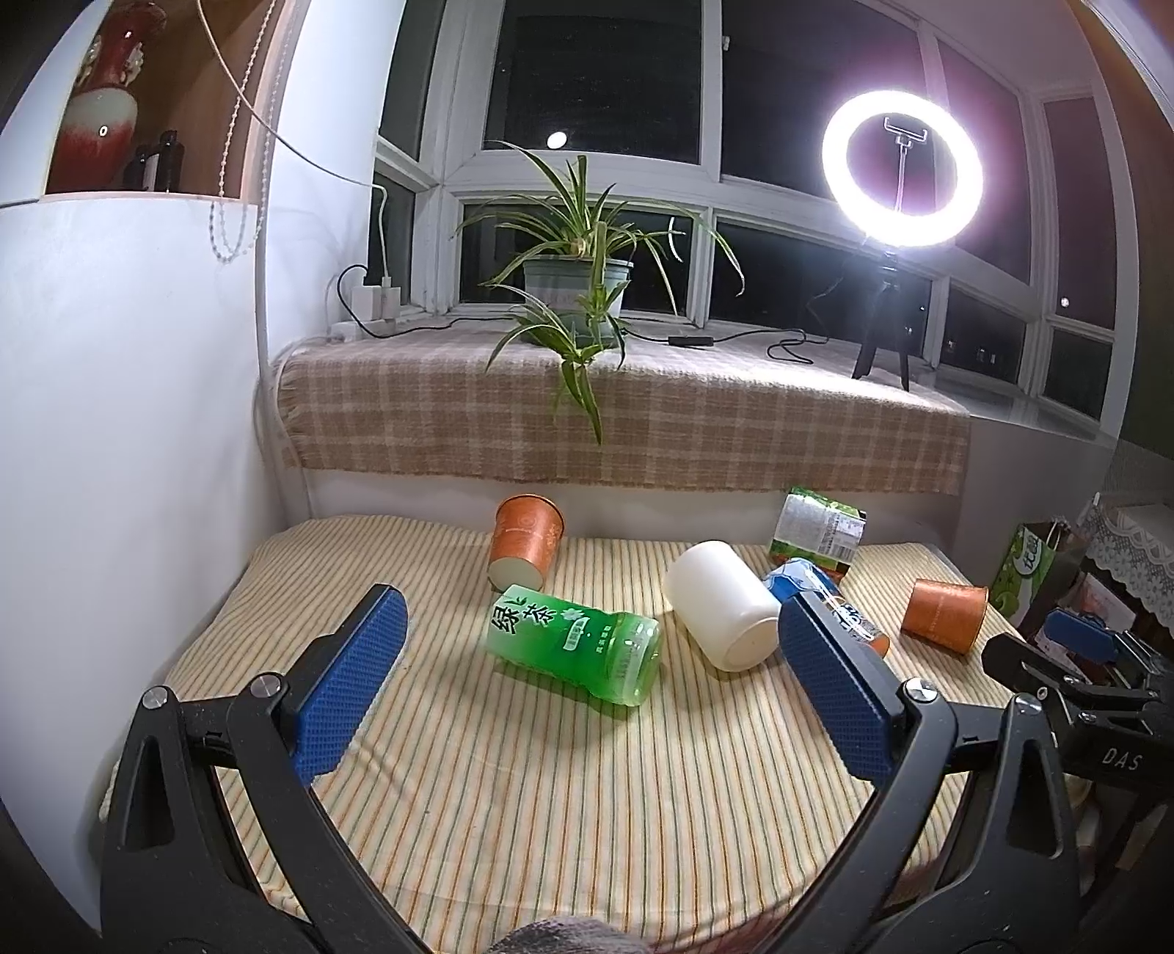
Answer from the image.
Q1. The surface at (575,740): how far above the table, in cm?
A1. 0.0 cm

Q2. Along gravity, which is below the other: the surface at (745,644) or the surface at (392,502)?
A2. The surface at (392,502)

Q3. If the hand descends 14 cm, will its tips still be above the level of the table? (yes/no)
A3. Yes

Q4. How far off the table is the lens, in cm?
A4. 27.3 cm

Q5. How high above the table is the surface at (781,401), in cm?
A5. 17.3 cm

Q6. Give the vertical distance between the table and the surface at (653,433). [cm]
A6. 12.4 cm

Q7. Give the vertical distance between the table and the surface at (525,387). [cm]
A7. 16.5 cm

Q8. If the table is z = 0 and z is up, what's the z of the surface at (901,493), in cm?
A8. 6.7 cm

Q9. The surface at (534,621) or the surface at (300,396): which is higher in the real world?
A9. The surface at (300,396)

